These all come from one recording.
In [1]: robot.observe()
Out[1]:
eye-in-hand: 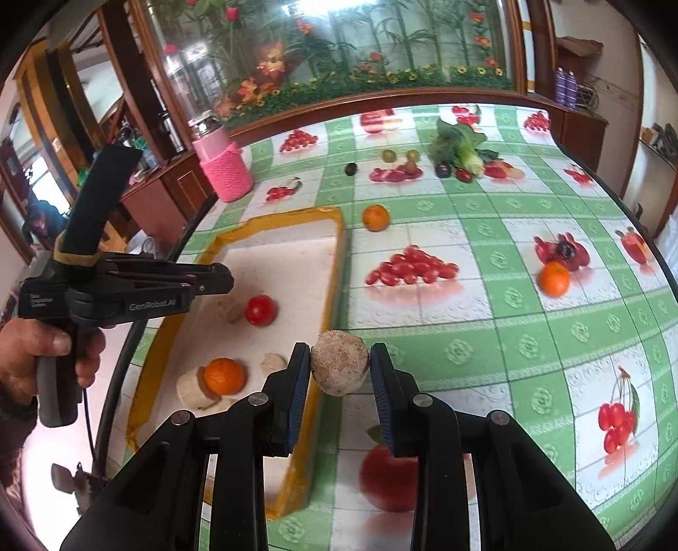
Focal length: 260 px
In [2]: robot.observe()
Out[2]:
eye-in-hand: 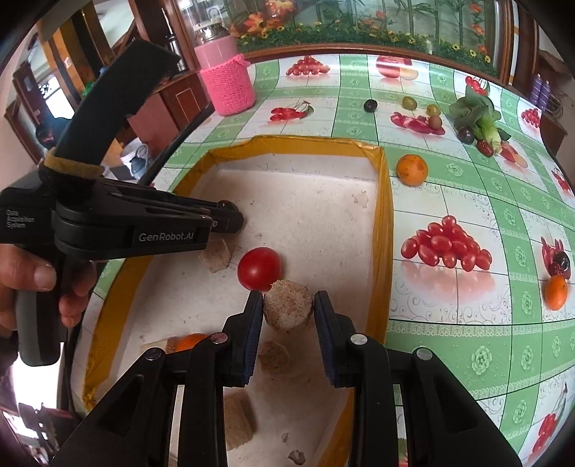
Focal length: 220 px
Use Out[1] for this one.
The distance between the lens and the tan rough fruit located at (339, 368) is 0.111 m.
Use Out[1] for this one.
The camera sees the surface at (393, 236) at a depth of 0.296 m.
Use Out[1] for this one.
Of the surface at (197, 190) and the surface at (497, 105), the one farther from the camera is the surface at (197, 190).
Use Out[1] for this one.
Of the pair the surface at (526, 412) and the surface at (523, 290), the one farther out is the surface at (523, 290).
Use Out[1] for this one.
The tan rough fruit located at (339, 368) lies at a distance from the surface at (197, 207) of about 1.568 m.
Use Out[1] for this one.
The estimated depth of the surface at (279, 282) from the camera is 0.288 m.
